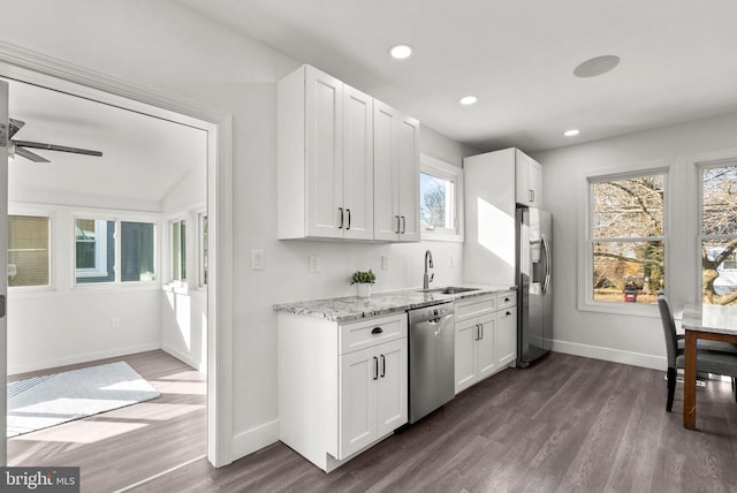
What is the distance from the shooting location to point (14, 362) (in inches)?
160

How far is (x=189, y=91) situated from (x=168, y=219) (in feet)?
12.1

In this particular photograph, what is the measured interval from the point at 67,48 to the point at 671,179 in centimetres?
520

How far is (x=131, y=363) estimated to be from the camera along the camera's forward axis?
4426 mm

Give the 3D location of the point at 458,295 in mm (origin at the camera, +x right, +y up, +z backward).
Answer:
(773, -419, -3105)

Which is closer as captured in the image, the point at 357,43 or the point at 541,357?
the point at 357,43

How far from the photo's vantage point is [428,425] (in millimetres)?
2662

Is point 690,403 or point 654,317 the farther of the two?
point 654,317

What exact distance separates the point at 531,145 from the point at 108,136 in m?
4.83

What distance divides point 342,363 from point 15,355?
4.36 m

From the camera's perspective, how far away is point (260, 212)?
240 cm

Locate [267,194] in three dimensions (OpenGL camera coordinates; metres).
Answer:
(-0.68, 0.35, -2.44)

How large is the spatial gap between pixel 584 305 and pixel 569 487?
3.04m

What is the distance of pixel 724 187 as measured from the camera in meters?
3.73

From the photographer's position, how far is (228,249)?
221cm

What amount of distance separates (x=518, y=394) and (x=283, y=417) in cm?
209

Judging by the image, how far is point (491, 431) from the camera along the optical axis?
2580mm

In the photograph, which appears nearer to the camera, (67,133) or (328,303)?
(328,303)

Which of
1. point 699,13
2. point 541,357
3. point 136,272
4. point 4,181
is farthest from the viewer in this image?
point 136,272

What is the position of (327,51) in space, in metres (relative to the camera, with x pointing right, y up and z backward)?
(-0.28, 1.36, -2.53)

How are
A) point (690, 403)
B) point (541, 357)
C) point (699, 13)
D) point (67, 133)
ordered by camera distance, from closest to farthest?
point (699, 13) → point (690, 403) → point (67, 133) → point (541, 357)

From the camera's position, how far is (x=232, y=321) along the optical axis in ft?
7.29

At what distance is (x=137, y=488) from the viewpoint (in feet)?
6.46
